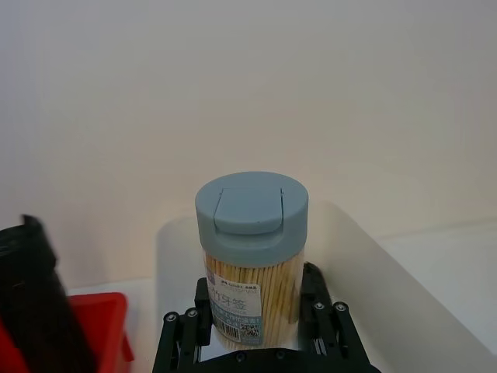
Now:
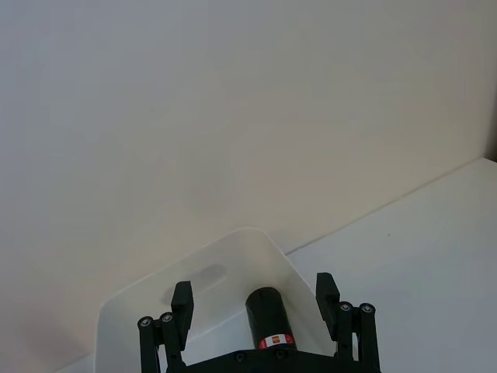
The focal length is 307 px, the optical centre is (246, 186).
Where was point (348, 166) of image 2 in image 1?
[413, 174]
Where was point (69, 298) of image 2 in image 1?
[119, 213]
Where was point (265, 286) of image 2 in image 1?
[309, 261]
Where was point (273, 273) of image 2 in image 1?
[325, 247]
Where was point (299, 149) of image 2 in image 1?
[378, 140]
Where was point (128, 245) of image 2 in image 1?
[195, 178]
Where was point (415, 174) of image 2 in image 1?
[467, 207]
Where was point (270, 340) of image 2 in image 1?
hidden
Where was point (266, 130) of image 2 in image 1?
[359, 110]
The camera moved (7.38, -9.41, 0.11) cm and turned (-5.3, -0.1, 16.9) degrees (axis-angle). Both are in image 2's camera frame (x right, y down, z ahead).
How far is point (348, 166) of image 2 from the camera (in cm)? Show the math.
In image 1: (413, 174)
Lens distortion: small
With the camera's turn undone = (413, 174) rotated by (5.3, 0.1, -16.9) degrees = (401, 97)
Shift in y = 97 - 166 = -69 px
Pixels from centre = 97 - 186 = -89 px
Depth = (focal length * move down - pixels from centre * move ahead) / shift = (307 * (-9.41) - (-89) * 0.11) / (-69) = (-2888.87 - (-9.79)) / (-69) = -2879.08 / (-69) = 41.7 cm
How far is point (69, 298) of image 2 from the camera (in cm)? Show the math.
In image 1: (119, 213)
Lens distortion: small
With the camera's turn undone = (119, 213) rotated by (5.3, 0.1, -16.9) degrees = (130, 220)
Shift in y = 220 - 298 = -78 px
Pixels from centre = 220 - 186 = 34 px
Depth = (focal length * move down - pixels from centre * move ahead) / shift = (307 * (-9.41) - 34 * 0.11) / (-78) = (-2888.87 - 3.74) / (-78) = -2892.61 / (-78) = 37.1 cm
